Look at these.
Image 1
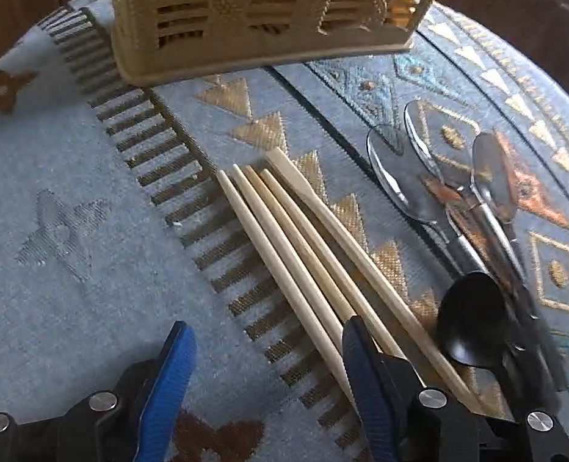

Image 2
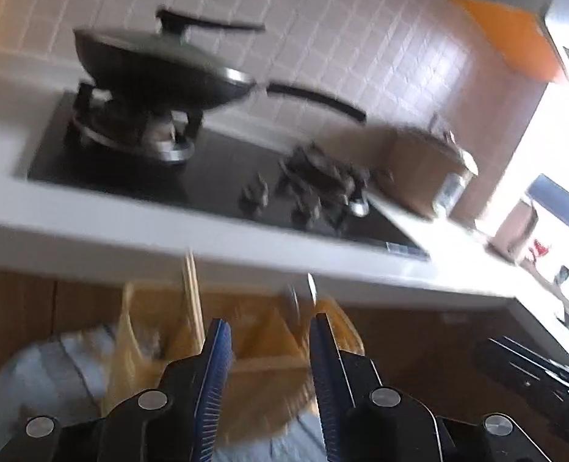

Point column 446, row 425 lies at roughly 2.9 in from the camera.
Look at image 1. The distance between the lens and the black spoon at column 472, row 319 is 5.5 in.
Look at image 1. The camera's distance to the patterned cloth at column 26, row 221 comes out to 5.2 in.
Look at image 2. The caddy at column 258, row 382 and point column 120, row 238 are 7.5 in apart.
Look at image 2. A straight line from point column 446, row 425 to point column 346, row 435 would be 0.9 in long.
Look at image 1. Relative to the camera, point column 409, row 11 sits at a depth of 7.6 in.
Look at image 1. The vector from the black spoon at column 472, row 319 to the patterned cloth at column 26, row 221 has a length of 7.5 in.
